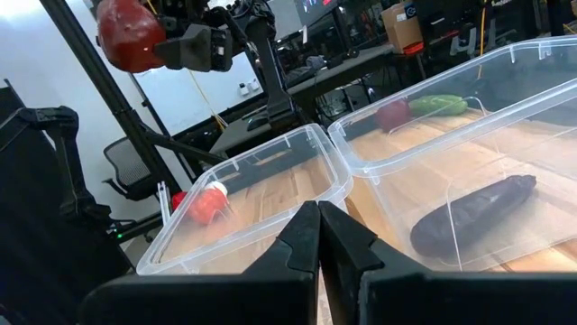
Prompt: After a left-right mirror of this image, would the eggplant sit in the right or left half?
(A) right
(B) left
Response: B

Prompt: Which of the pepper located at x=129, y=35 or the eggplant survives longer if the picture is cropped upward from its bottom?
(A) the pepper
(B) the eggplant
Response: A

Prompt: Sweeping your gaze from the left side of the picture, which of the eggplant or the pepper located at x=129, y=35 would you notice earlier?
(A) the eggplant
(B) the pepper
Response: B

